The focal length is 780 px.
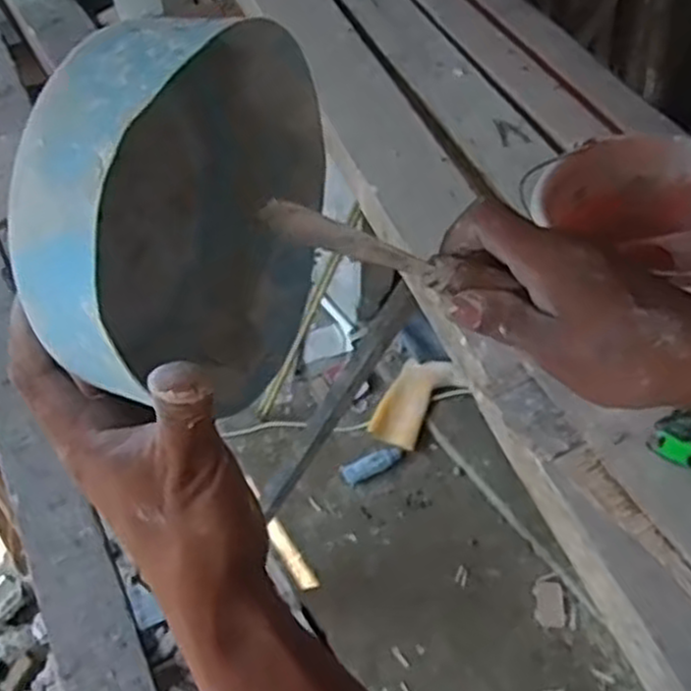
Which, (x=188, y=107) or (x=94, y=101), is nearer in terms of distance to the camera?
(x=94, y=101)

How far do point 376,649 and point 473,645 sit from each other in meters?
0.308

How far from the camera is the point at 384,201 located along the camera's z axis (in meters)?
0.953

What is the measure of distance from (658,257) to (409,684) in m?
2.027

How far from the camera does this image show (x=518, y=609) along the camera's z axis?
2.568m

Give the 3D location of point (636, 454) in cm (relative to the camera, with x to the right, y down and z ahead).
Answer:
(26.6, 10.0, 72.1)

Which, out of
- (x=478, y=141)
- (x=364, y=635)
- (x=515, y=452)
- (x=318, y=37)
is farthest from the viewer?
(x=364, y=635)

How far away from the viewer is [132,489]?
0.990ft

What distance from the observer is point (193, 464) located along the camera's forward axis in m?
0.297

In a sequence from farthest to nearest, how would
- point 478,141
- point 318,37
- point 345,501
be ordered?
point 345,501, point 318,37, point 478,141

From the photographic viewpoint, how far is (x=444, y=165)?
0.995m

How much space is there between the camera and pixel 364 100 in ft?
3.520

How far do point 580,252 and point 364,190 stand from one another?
67.5cm

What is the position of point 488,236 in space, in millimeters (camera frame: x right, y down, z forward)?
(64, -49, 355)

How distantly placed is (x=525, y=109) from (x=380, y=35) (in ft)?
0.886

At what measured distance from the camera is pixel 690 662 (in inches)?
24.58

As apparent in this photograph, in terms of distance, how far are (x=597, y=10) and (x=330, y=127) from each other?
127.3 cm

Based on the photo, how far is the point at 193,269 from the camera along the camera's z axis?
0.395 m

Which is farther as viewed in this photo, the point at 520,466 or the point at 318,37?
the point at 318,37

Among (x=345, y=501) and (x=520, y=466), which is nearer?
(x=520, y=466)

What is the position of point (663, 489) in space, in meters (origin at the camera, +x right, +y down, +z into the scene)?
(0.283, 0.128, 0.701)

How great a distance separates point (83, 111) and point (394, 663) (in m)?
2.486

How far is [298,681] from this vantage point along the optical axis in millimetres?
301
